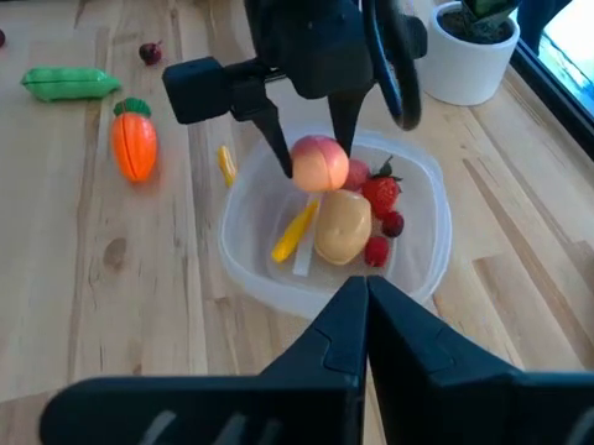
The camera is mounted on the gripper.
Input: please estimate depth for the tupperware located at (253, 267)
I need it in mm.
Output: 336 millimetres
Input: For the surface at (420, 391) and the surface at (533, 250), whose distance to the camera is larger?
Output: the surface at (533, 250)
Input: For this image, is the surface at (578, 156) less than 900 millimetres away from the camera?
Output: yes
Input: By what amount is the surface at (360, 166) deeper than the surface at (328, 167)? I need it in mm.
Output: 55 millimetres
Input: Can you tell how far the surface at (512, 318) is from the camera? I need it in mm.
Output: 311 millimetres
